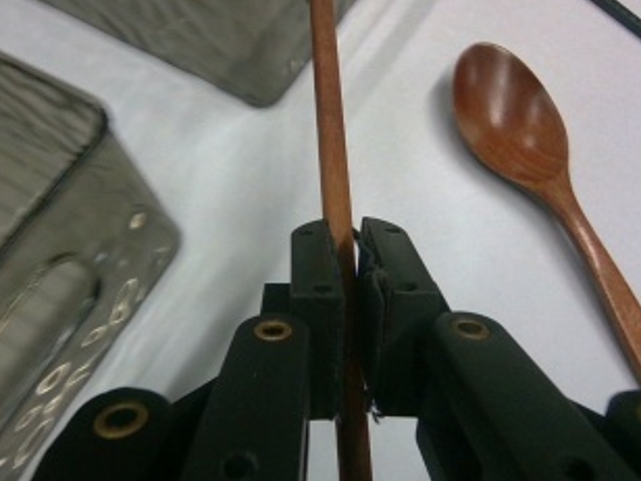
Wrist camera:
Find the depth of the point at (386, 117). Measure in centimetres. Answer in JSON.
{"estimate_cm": 21}

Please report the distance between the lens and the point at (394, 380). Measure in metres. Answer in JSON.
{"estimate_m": 0.08}

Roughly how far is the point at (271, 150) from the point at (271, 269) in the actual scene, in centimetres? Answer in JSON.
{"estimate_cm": 6}

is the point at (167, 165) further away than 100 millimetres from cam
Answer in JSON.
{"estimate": true}

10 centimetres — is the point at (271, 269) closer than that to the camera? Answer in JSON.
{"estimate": false}

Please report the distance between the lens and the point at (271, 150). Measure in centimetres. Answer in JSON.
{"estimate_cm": 20}

